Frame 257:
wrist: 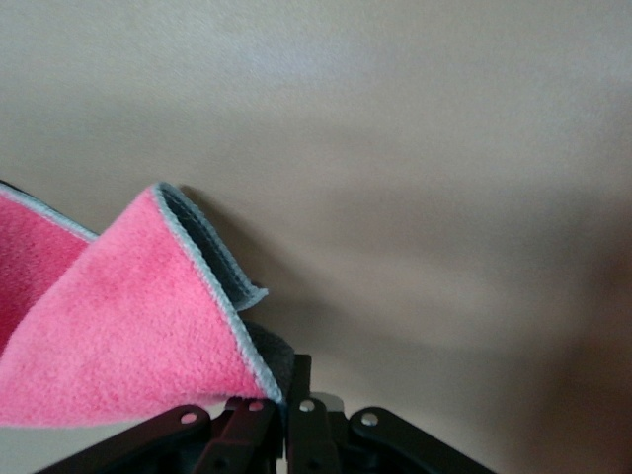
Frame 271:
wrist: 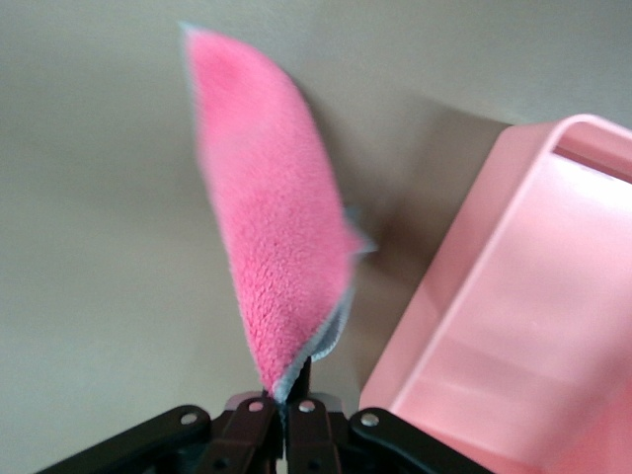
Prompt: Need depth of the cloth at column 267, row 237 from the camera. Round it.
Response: Somewhere near 17 cm.

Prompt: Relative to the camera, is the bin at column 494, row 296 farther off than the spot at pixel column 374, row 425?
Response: yes

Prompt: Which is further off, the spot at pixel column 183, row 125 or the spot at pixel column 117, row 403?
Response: That's the spot at pixel column 117, row 403.

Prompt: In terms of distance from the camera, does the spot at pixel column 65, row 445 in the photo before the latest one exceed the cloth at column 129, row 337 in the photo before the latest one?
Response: yes

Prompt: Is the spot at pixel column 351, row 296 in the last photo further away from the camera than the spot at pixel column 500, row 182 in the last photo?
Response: yes

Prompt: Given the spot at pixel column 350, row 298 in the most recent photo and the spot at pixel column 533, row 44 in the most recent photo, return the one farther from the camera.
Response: The spot at pixel column 350, row 298 in the most recent photo is further away.

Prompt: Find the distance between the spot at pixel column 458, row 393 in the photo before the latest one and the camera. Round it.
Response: 19 cm.

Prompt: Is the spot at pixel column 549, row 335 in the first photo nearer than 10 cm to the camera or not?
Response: no

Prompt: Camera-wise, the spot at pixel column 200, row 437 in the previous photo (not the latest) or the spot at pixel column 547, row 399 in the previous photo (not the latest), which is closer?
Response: The spot at pixel column 200, row 437 in the previous photo (not the latest), by the look of it.

